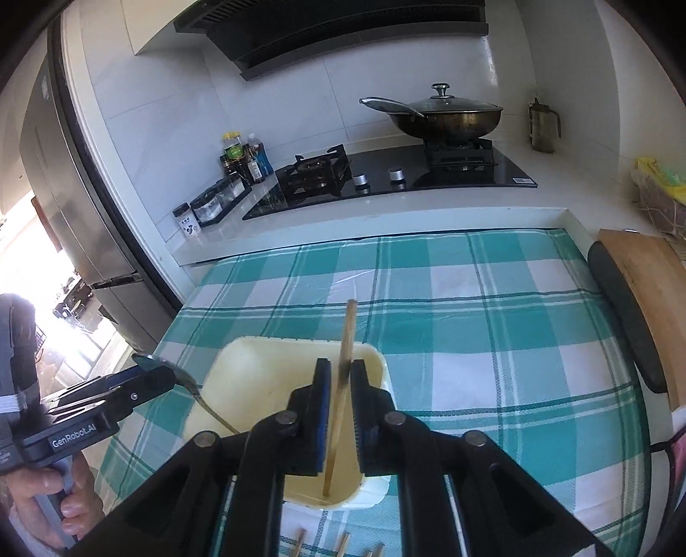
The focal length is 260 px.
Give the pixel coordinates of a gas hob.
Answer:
[386,171]

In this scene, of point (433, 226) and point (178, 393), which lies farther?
point (433, 226)

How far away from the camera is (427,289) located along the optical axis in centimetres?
38.8

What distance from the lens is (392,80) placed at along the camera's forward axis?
68.9 centimetres

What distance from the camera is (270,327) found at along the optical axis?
425 millimetres

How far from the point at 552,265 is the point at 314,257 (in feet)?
1.504

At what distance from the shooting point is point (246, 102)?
82.3 cm

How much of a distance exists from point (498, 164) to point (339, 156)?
474 millimetres

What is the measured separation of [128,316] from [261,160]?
1033 mm

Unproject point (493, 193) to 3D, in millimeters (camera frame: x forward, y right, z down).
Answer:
(442, 318, -212)

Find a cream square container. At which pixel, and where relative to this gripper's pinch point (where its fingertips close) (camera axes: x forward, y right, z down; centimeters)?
[240,377], offset (11.2, -9.8, 4.5)

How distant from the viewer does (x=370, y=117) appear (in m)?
0.814

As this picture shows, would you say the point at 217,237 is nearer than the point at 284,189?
Yes

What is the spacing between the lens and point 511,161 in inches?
21.22

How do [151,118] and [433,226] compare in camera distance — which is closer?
[433,226]

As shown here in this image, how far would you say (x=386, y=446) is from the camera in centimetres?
7.1

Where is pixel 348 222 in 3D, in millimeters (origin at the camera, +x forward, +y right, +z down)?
(513, 21, -148)

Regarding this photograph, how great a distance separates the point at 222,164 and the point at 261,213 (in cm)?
46.2

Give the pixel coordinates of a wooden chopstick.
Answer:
[345, 342]

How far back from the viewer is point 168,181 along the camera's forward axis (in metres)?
0.657

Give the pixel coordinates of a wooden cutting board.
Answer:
[643, 291]

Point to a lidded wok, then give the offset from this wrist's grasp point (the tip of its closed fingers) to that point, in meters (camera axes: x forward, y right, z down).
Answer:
(450, 115), offset (0.314, 0.248, -0.437)
